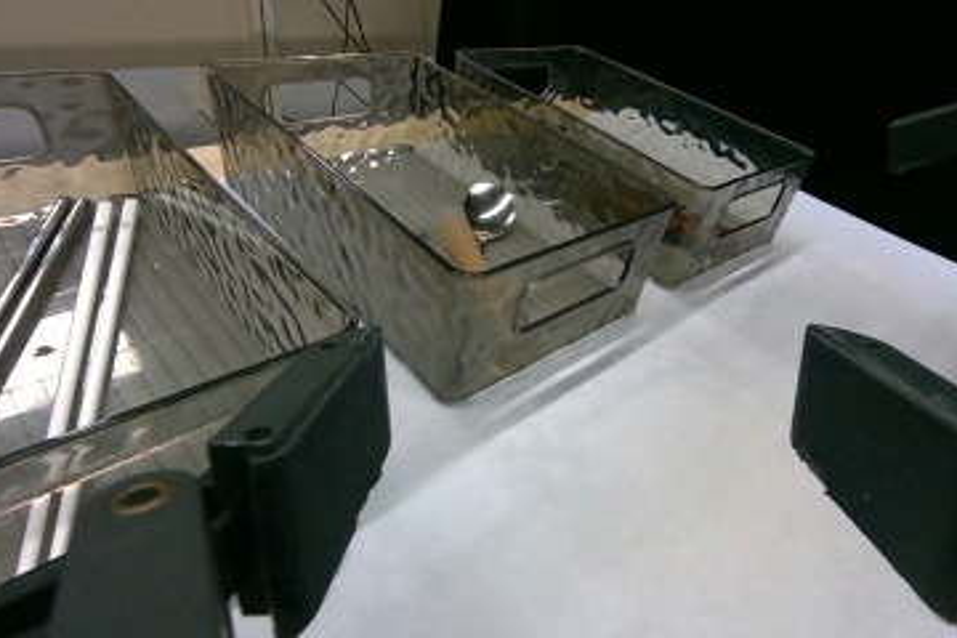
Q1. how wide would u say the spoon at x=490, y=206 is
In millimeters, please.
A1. 31 millimeters

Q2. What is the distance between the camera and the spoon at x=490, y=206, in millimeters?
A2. 375 millimeters

